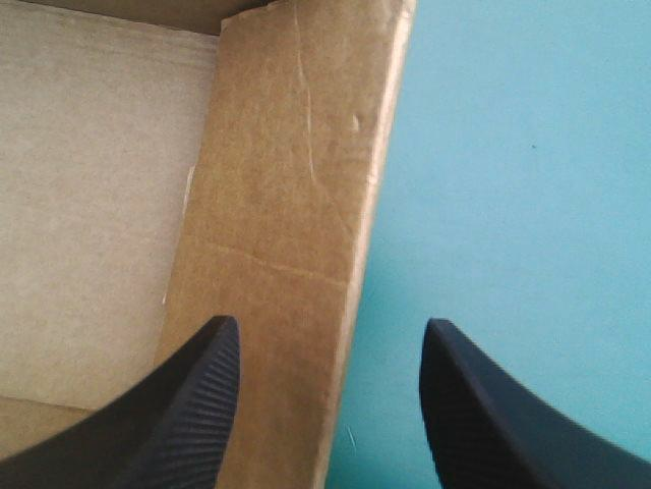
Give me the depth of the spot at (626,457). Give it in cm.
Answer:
Approximately 6.8 centimeters.
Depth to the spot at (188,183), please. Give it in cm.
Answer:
It's 22.1 centimeters away.
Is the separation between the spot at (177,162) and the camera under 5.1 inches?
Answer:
Nope.
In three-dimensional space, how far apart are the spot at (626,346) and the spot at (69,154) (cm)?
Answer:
I get 26.4 centimeters.
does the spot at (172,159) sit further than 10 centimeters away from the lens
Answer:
Yep.
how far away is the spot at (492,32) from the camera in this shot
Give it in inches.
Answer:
About 8.9 inches from the camera.
